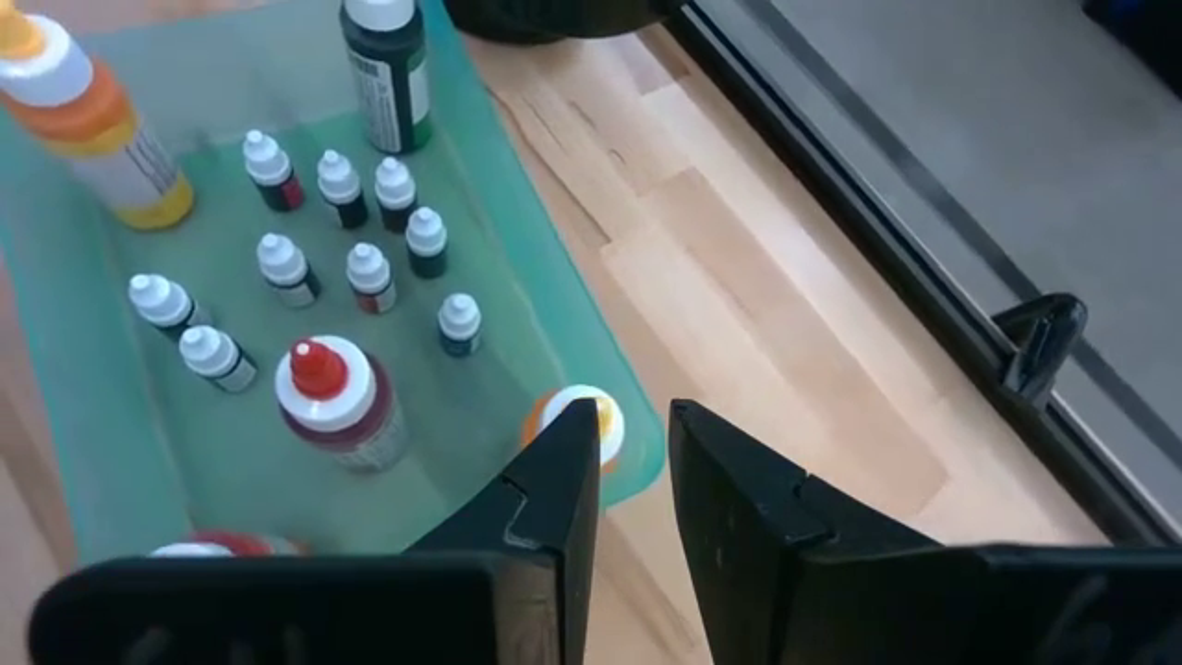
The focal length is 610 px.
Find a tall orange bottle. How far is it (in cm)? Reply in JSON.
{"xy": [63, 95], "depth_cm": 20.4}
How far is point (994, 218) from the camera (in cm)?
156.8
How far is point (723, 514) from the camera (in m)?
0.082
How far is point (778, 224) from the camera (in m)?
0.353
